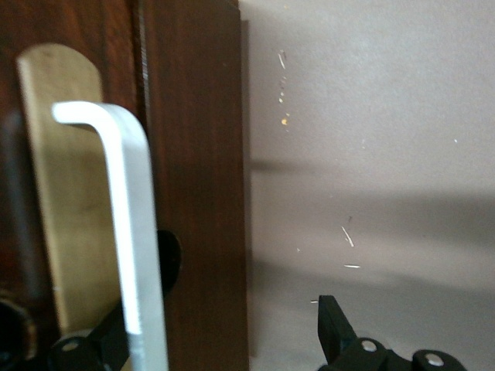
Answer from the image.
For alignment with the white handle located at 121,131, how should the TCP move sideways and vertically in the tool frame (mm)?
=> 35 mm to the left and 87 mm up in the gripper's own frame.
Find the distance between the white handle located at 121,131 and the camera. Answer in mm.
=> It's roughly 105 mm from the lens.
